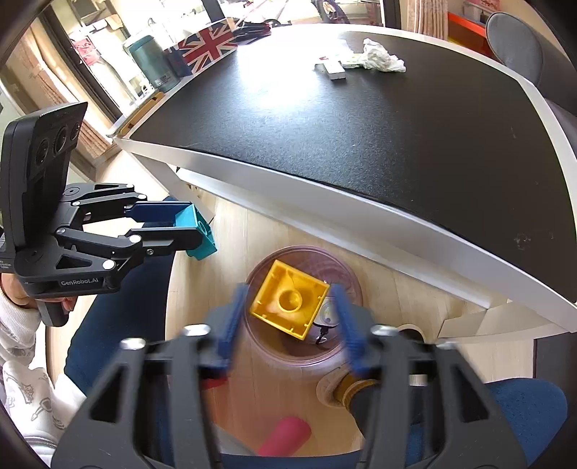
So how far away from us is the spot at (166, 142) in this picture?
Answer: Around 24.1 cm
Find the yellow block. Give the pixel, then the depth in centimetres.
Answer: (288, 303), 10.9 cm
